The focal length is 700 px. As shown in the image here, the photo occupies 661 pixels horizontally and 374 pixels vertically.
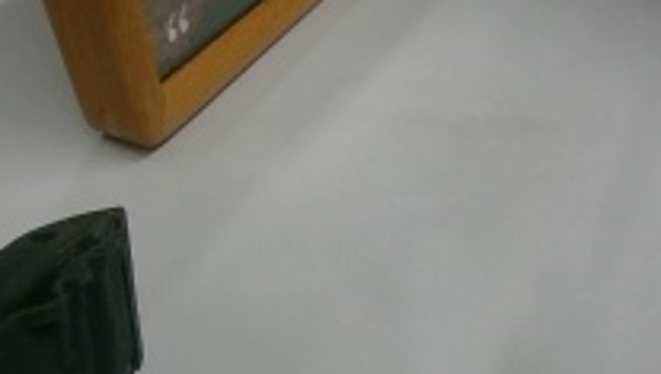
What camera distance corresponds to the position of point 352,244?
0.189m

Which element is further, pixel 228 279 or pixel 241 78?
pixel 241 78

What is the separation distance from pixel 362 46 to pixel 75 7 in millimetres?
109

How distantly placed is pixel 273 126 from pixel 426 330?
0.279ft

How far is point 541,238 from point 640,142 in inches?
2.65

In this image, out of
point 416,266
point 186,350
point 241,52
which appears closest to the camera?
point 186,350

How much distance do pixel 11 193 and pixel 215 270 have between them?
6.0 cm

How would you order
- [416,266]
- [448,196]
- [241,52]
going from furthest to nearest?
[241,52] > [448,196] > [416,266]

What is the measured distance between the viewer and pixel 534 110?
24.1 centimetres

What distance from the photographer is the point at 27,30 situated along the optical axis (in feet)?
0.801

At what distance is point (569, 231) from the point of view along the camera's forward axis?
200mm

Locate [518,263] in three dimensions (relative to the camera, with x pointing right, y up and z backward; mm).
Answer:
(53, -22, -189)

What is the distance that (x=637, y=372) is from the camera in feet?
0.546

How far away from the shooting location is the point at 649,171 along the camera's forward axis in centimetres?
22.3

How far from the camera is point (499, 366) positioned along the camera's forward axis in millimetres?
165

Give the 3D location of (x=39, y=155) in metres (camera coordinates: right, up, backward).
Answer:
(-0.081, 0.009, -0.203)

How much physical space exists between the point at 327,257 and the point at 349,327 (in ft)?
0.075

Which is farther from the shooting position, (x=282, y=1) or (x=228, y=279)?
(x=282, y=1)

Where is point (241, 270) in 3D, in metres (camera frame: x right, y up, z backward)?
(-0.022, -0.021, -0.180)

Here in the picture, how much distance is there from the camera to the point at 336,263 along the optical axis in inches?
7.25

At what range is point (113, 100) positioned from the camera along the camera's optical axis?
0.194m

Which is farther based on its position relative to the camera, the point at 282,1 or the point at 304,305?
the point at 282,1
